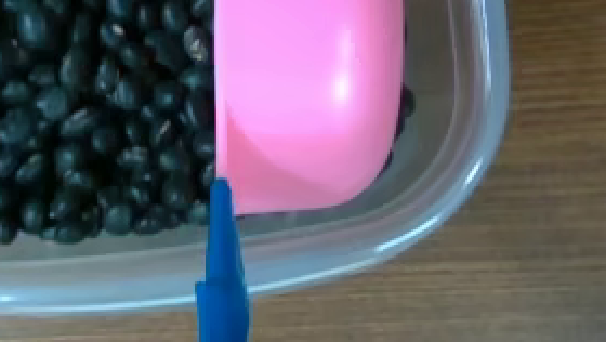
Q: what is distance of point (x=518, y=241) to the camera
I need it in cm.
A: 23.1
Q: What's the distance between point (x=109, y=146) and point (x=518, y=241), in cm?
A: 13.3
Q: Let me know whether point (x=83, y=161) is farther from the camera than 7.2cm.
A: yes
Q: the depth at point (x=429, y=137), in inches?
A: 6.9
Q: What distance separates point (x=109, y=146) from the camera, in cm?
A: 17.4
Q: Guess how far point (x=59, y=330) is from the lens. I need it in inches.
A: 8.6
